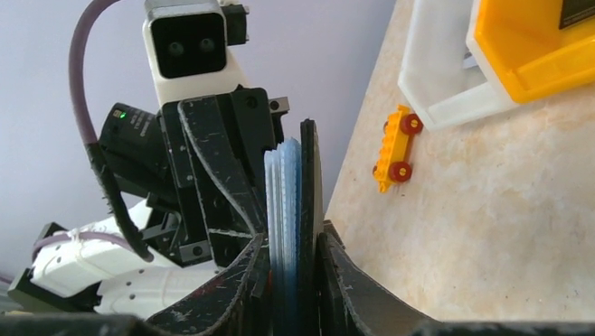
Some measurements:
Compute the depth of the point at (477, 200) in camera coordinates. Roughly 36.7 centimetres.
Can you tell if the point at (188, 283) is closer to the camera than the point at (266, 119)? No.
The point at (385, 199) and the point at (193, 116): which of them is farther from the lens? The point at (385, 199).
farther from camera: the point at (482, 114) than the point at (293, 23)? No.
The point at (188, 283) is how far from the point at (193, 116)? Roughly 31.8 centimetres.
